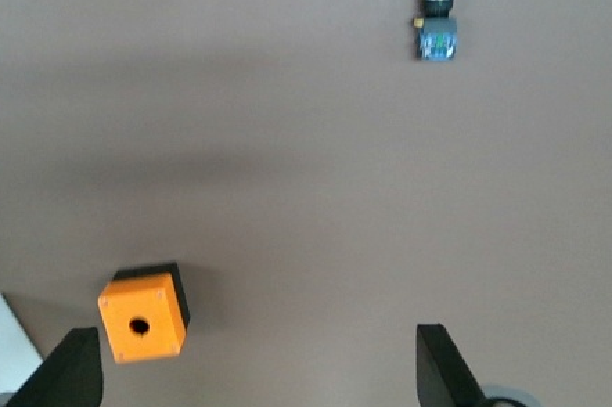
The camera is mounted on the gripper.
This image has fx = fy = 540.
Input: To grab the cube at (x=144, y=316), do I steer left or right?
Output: left
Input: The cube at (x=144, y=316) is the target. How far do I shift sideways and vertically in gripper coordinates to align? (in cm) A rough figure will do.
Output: left 14 cm, down 17 cm
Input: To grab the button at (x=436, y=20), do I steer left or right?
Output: right
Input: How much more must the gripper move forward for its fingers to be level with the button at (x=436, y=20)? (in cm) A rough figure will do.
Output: ~37 cm
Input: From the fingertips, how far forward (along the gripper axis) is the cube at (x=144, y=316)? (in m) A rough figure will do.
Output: ~0.38 m
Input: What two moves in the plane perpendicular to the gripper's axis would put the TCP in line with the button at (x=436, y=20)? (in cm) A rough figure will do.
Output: right 15 cm, up 13 cm
